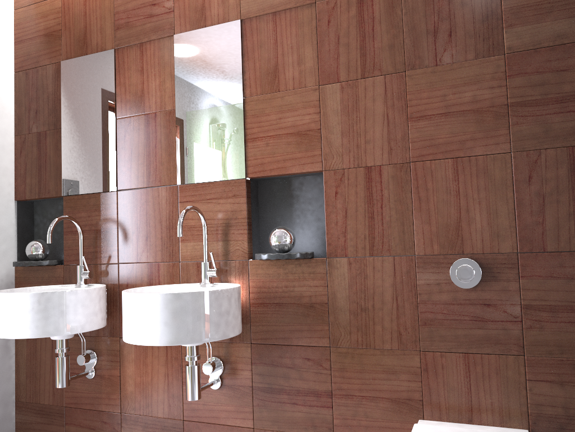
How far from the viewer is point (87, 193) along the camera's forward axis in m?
2.24

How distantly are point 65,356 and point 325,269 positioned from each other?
3.74 feet

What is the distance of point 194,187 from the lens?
6.67ft

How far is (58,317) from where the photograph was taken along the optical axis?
72.7 inches

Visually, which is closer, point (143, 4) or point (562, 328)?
point (562, 328)

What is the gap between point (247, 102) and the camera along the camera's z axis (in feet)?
6.42

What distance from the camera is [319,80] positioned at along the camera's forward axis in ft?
6.07

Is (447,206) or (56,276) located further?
(56,276)

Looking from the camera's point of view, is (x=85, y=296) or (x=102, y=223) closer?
(x=85, y=296)

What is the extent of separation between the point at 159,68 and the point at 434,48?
1.14m

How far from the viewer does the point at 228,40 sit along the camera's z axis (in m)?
2.00

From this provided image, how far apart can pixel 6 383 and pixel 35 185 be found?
932mm

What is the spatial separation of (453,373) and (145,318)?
3.33 feet

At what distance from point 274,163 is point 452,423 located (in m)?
1.09

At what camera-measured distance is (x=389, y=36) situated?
5.75 ft

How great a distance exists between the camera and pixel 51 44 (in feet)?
7.78

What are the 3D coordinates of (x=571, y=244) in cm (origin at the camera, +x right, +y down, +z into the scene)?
(86, 9, 150)

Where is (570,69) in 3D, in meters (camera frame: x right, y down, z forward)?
(0.87, -0.45, 1.52)

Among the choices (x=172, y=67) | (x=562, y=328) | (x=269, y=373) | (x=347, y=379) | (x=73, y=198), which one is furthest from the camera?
(x=73, y=198)

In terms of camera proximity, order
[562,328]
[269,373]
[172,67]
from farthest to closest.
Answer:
[172,67]
[269,373]
[562,328]

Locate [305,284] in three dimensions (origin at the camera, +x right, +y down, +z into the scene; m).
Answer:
(0.07, 0.25, 1.83)

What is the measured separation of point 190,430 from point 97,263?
0.82 m

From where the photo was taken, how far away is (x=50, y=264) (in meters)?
2.27
